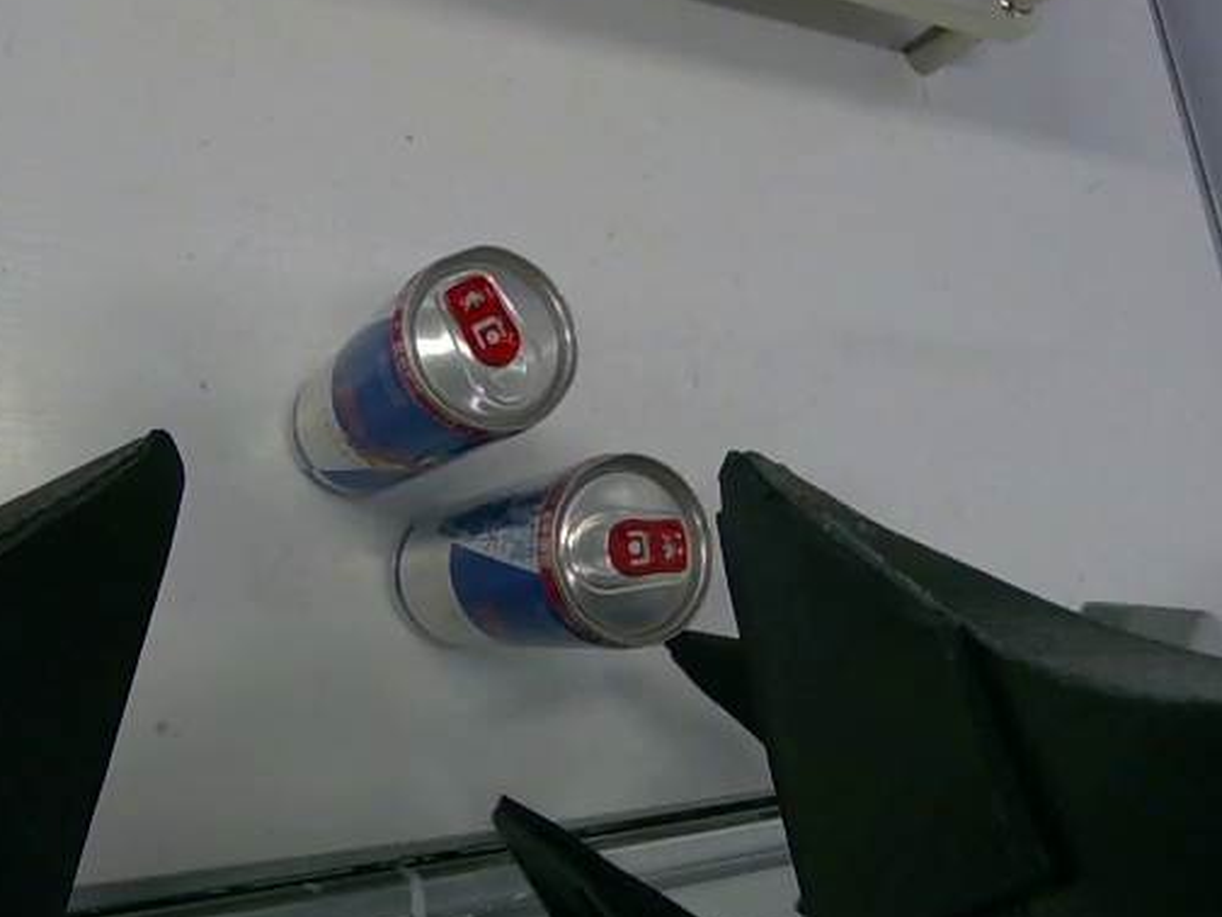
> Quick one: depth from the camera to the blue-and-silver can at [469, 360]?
Roughly 24.9 cm.
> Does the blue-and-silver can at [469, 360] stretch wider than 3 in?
Nope.
